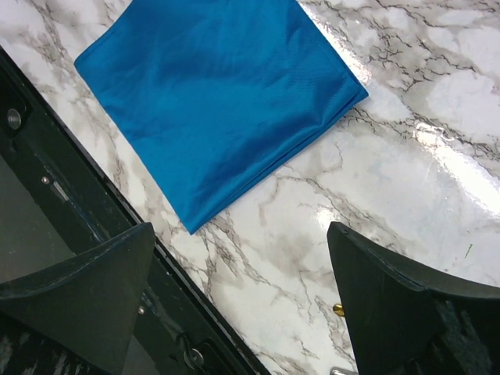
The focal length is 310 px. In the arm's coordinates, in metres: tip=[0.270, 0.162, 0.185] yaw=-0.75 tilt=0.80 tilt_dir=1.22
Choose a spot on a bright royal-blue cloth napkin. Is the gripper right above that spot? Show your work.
Bright royal-blue cloth napkin: at (217, 89)
Spot straight below the gripper: (310, 185)
Error right in the picture: about -0.097 m
Error up in the picture: about 0.098 m
Picture right, in the arm's axes = (cos(yaw), sin(yaw)) = (cos(-0.75), sin(-0.75)) = (0.732, -0.682)
Picture up, in the arm's axes = (-sin(yaw), cos(yaw)) = (0.682, 0.732)
Move = error right * picture right + error up * picture up = -0.097 * (0.732, -0.682) + 0.098 * (0.682, 0.732) = (-0.004, 0.138) m
New position = tip + move = (0.270, 0.162) + (-0.004, 0.138) = (0.266, 0.300) m
Length of the move = sqrt((-0.004)^2 + 0.138^2) = 0.138 m
Lined up (within 0.02 m)? 0.138 >= 0.02, so no
